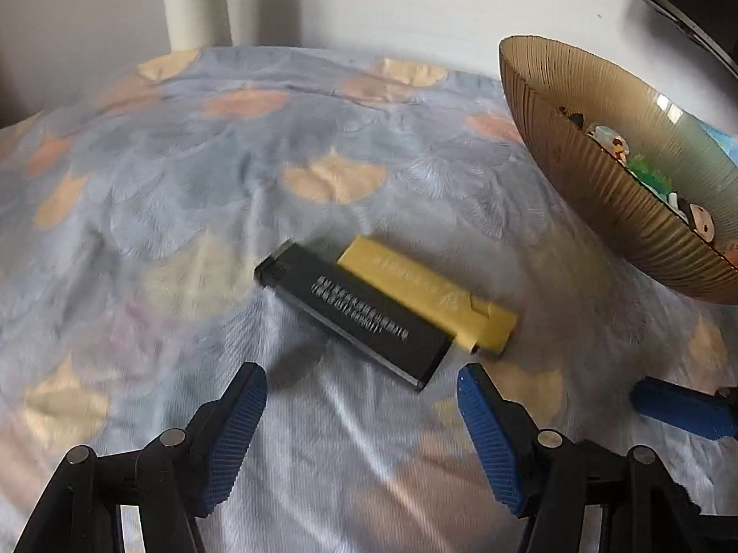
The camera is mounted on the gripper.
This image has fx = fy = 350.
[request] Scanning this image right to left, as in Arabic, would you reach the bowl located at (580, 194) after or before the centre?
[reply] before
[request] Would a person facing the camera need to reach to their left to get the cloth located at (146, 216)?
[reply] no
